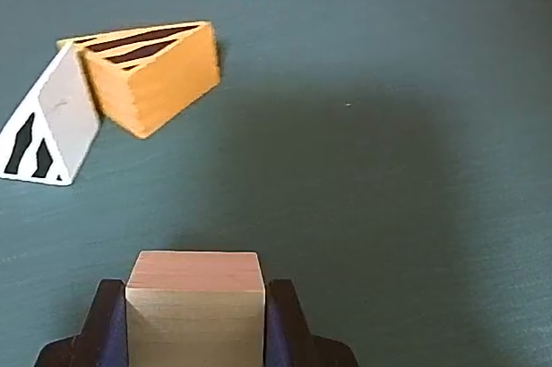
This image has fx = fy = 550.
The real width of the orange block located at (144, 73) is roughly 4.8 cm.
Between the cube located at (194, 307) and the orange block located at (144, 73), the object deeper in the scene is the orange block.
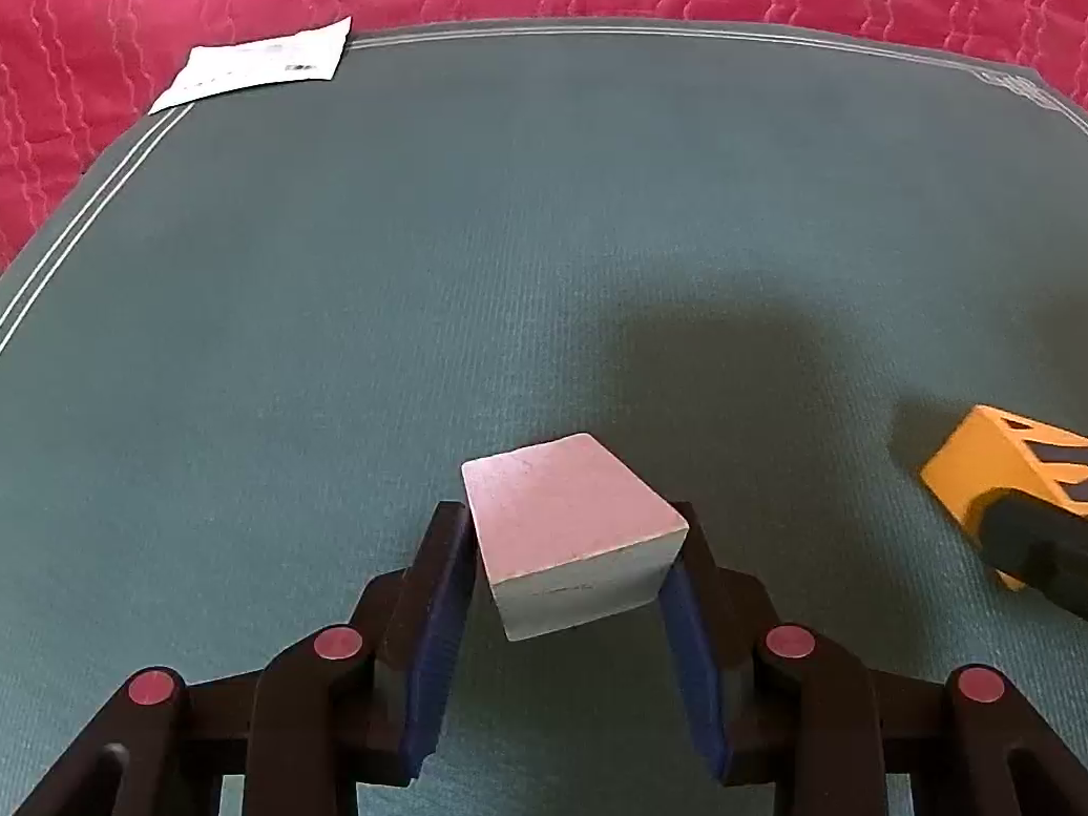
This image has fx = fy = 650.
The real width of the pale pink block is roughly 3.1 cm.
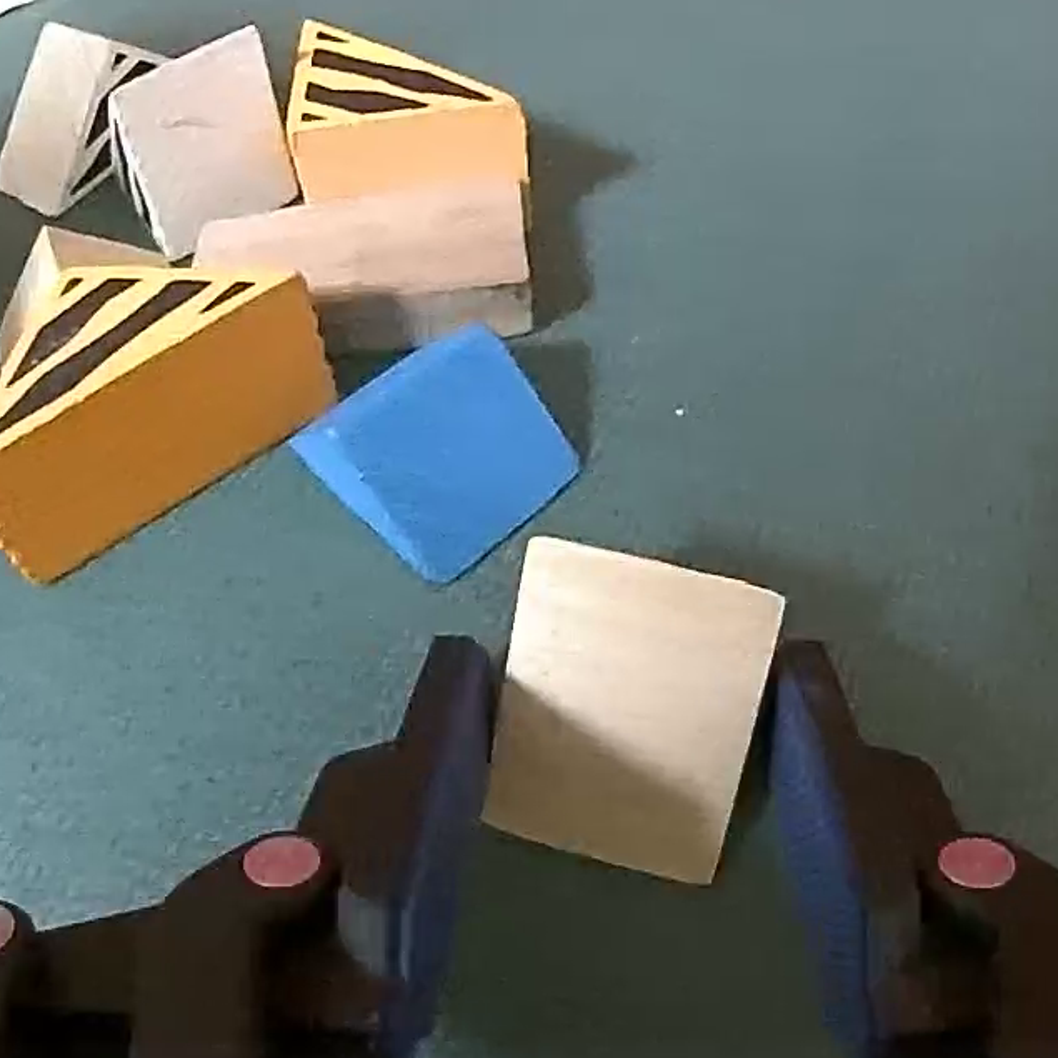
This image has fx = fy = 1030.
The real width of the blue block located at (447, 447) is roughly 3.1 cm.
